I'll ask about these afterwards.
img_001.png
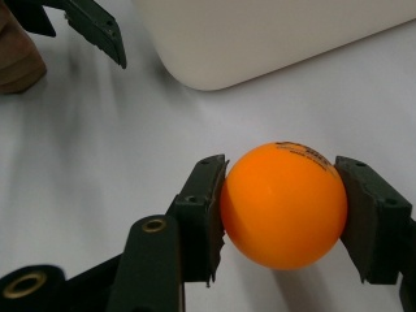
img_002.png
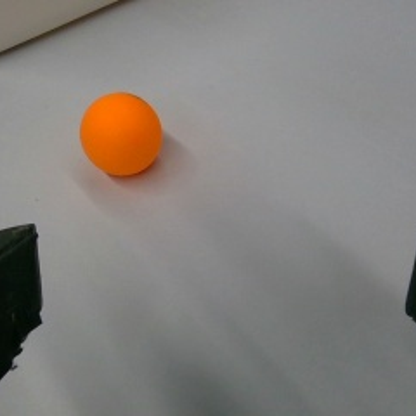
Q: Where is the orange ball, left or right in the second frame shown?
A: left
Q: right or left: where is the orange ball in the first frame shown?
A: right
